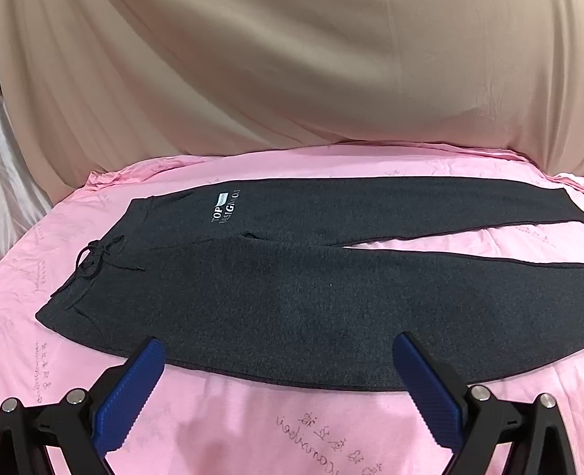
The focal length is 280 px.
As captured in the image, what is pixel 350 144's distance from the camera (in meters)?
0.545

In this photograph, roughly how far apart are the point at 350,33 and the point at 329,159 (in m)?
0.256

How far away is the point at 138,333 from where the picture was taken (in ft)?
0.817

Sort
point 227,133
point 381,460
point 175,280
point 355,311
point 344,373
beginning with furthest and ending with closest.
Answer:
point 227,133 → point 175,280 → point 355,311 → point 344,373 → point 381,460

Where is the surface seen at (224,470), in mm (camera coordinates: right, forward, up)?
(-47, 149, -170)

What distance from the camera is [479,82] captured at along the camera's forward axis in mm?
357

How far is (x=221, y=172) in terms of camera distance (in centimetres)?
55.8

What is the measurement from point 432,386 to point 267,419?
15.8 cm

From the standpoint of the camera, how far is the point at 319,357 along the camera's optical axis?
0.222 metres

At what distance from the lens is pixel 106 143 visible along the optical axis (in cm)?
55.0

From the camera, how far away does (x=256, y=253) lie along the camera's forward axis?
0.323 meters

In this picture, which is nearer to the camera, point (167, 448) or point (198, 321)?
point (167, 448)

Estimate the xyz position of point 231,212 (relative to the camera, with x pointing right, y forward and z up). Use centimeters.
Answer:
(-9.3, 42.6, 4.0)

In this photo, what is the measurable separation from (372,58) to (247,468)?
516 mm

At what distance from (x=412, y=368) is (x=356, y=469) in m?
0.124

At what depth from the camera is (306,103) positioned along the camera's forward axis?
448 mm

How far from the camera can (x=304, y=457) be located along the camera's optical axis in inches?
6.15

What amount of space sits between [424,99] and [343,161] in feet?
0.662

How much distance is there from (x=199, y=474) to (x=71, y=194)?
80.2 cm

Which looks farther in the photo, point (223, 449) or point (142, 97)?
point (142, 97)

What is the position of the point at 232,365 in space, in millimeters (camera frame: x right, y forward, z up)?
(-51, 221, -110)

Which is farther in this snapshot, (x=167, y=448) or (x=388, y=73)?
(x=388, y=73)

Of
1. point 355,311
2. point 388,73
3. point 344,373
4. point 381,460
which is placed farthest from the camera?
point 388,73
